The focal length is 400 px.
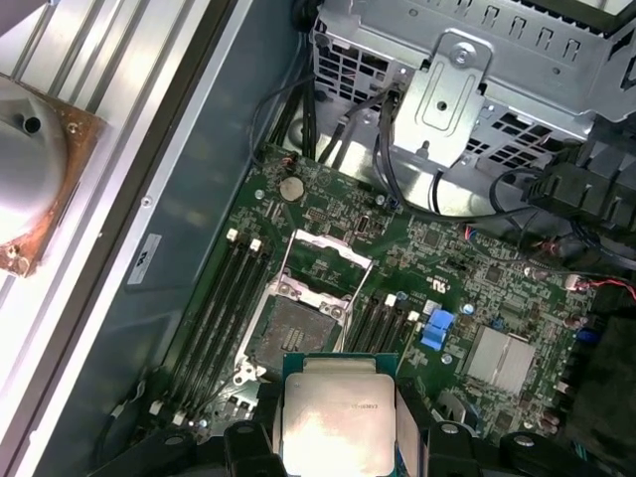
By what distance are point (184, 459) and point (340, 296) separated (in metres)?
0.233

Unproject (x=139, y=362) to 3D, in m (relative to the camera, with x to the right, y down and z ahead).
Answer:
(-0.129, 0.087, 0.286)

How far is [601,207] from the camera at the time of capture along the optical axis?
253 mm

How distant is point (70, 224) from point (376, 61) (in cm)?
29.2

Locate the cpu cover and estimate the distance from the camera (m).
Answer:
[328,259], 0.326 m

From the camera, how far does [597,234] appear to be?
26.9cm

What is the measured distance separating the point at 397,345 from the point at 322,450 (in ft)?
0.588

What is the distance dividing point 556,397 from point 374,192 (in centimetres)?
22.1

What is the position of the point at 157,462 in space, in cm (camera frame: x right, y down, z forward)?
(-3.7, 5.2, 9.2)

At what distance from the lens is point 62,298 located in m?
0.340

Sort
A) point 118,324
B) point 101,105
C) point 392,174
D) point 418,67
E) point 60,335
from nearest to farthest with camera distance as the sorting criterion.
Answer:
1. point 60,335
2. point 118,324
3. point 418,67
4. point 392,174
5. point 101,105

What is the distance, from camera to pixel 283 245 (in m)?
0.328

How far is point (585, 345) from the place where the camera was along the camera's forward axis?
315mm

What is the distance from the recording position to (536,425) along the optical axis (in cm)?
31.2

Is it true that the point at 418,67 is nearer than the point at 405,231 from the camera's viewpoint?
Yes

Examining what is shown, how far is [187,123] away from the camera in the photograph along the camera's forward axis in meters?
0.183

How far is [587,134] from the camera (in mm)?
252

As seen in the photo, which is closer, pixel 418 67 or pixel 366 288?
pixel 418 67
